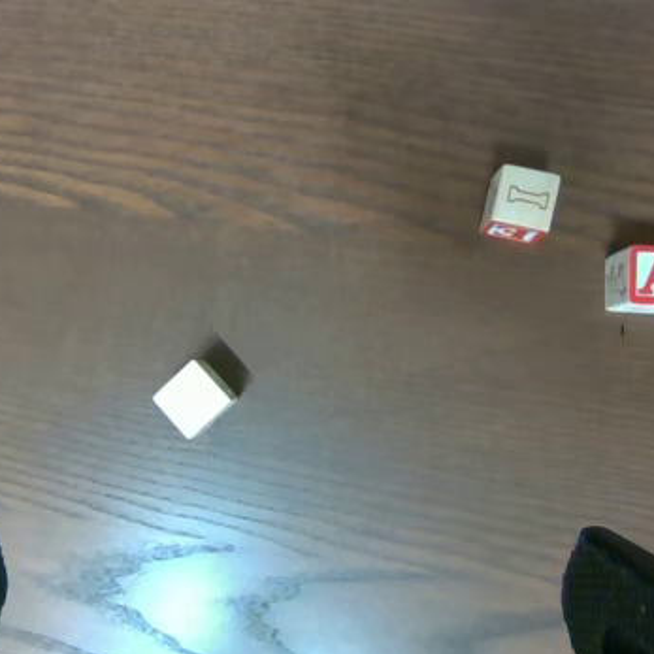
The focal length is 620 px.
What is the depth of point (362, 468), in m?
0.34
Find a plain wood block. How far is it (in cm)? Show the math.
Location: (195, 396)
Opposite edges: (171, 419), (217, 377)
Span in the image = √((217 - 171)² + (419 - 377)²) = 62 px
Real span ≈ 3.3 cm
Distance = focal length × real span / span in the image = 620 × 3.3 / 62 = 33.0 cm
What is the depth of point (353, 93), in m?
0.35
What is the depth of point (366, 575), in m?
0.33
